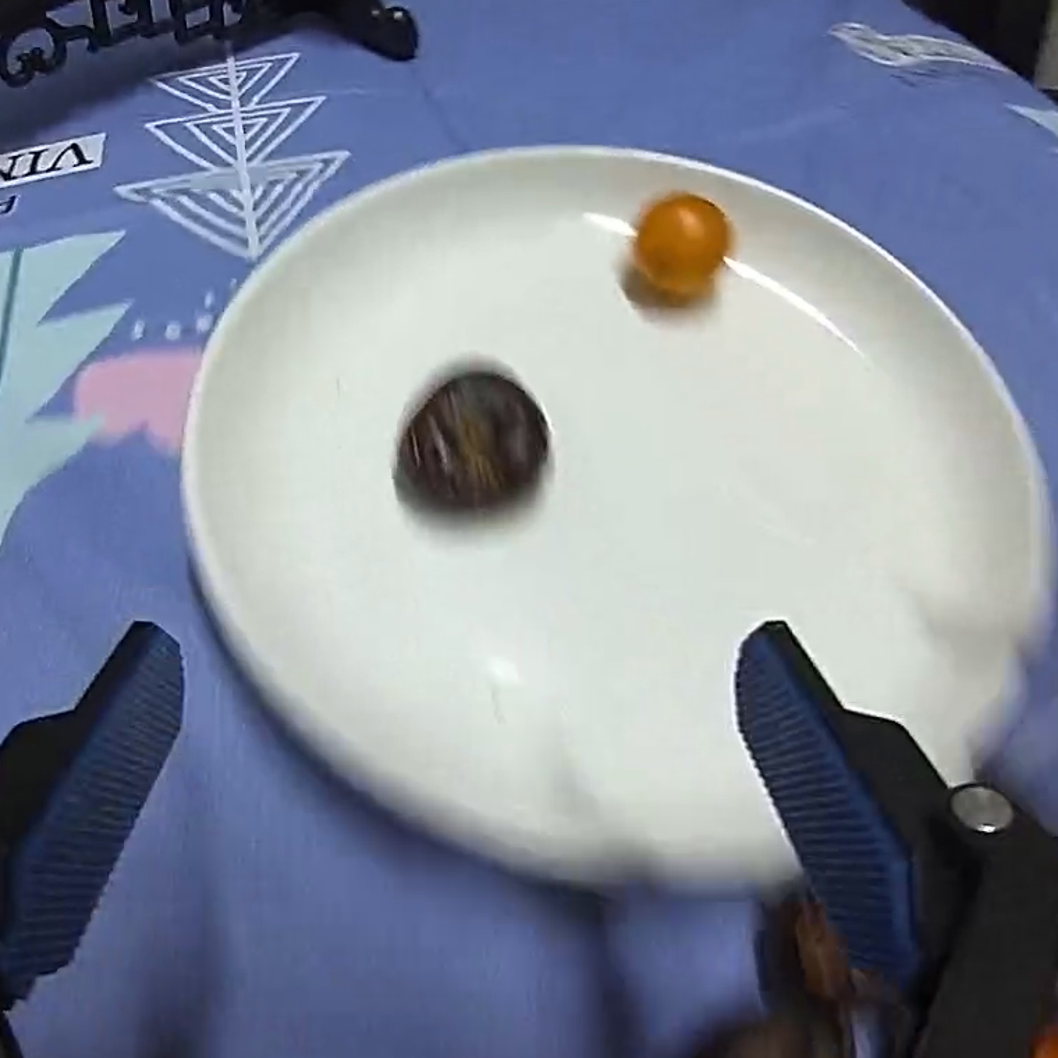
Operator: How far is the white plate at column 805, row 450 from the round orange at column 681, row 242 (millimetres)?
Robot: 83 mm.
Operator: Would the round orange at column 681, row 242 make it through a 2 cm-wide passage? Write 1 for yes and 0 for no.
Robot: 0
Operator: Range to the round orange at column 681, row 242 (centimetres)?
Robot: 28.6 cm.
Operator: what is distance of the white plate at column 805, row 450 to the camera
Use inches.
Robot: 10.3 in.
